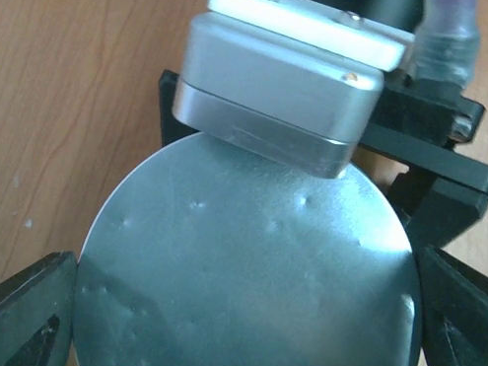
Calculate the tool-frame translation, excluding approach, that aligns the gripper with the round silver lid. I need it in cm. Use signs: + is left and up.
(0.3, 0.8)
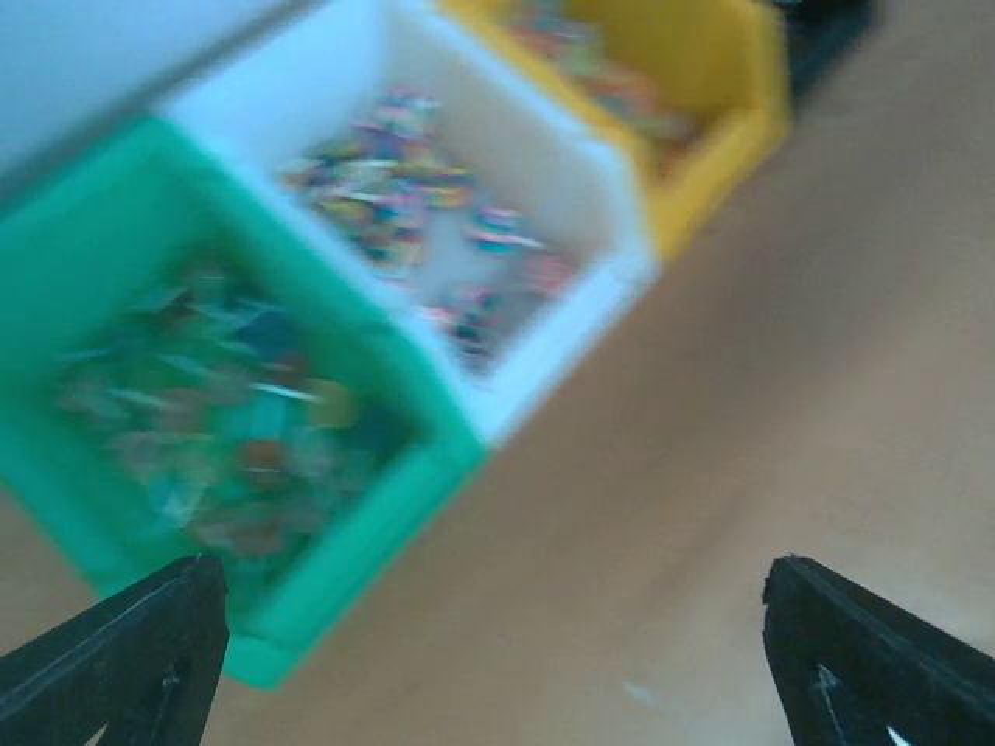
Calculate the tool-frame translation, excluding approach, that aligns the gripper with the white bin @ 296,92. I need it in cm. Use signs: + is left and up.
(9.1, 7.3)
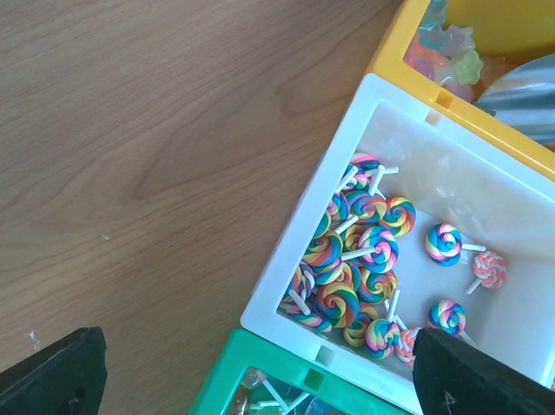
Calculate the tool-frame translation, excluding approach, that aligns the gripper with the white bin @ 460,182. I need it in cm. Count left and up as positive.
(-10.0, 1.4)
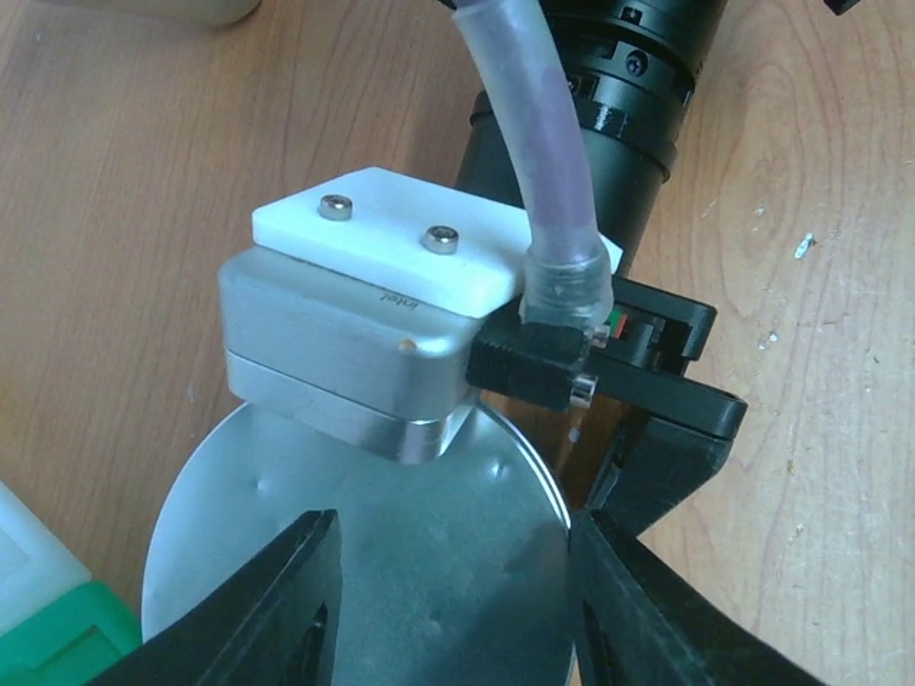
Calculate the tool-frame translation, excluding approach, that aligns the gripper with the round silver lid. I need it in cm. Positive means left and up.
(0.1, -0.4)
